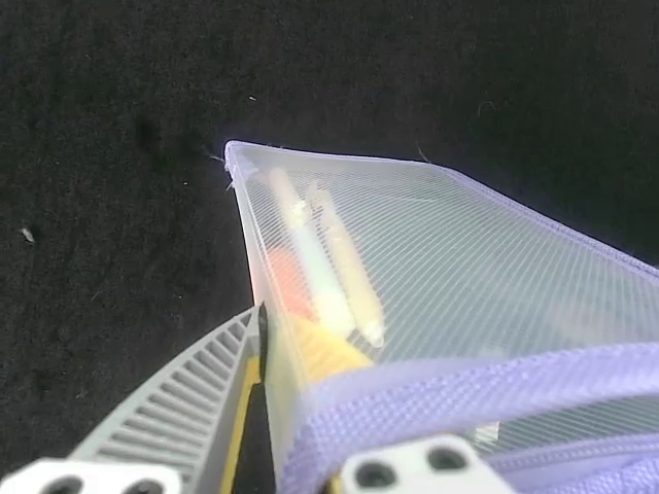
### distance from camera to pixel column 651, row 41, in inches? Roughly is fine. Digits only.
11

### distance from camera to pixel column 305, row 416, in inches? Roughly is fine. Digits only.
3

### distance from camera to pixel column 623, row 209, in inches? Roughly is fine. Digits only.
12

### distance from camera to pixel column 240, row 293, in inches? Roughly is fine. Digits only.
11

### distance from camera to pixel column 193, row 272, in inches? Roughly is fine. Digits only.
10

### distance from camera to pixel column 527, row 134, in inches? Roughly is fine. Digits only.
11

